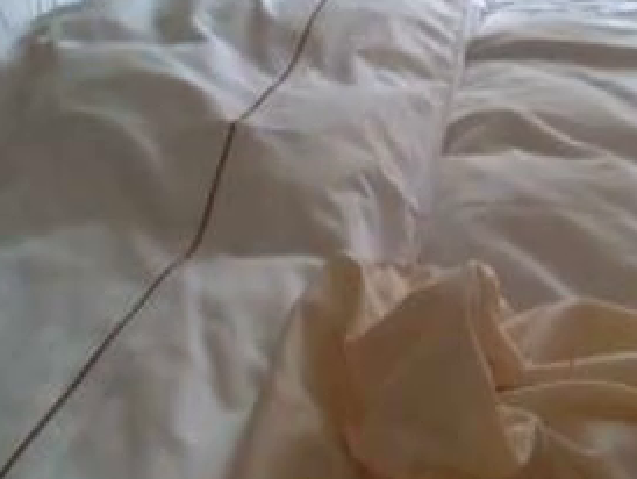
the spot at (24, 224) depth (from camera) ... 65 centimeters.
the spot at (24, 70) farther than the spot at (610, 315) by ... 35 centimeters.
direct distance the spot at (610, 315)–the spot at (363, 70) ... 43 centimeters.
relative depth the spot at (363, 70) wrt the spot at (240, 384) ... 40 centimeters.
